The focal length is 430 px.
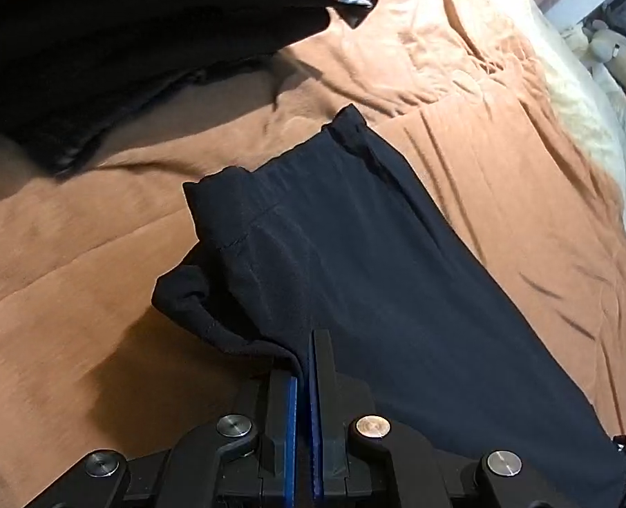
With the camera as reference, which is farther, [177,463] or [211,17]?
[211,17]

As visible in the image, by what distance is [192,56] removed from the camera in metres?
0.195

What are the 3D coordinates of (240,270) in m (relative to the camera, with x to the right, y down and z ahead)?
(-0.022, 0.005, 0.125)

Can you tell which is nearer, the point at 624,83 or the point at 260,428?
the point at 260,428

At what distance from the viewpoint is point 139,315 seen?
160 millimetres

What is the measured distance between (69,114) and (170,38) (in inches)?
2.32

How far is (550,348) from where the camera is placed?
367 millimetres

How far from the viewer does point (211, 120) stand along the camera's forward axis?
23.1 centimetres

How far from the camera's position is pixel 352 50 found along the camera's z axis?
0.377 metres

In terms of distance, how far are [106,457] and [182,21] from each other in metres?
0.183

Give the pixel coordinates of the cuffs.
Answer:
[239, 201]

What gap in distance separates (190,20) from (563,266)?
0.491 m

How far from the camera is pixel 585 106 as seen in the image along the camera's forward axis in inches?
31.36

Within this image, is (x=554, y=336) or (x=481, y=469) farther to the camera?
(x=554, y=336)

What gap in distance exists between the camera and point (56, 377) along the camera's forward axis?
0.129 m

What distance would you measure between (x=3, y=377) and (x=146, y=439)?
58 mm

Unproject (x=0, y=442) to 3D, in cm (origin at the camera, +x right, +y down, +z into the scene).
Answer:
(-10.5, 6.7, 10.5)

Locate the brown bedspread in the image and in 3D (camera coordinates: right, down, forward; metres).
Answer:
(32, 304), at (-0.105, 0.021, 0.134)

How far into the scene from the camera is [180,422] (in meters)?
0.151
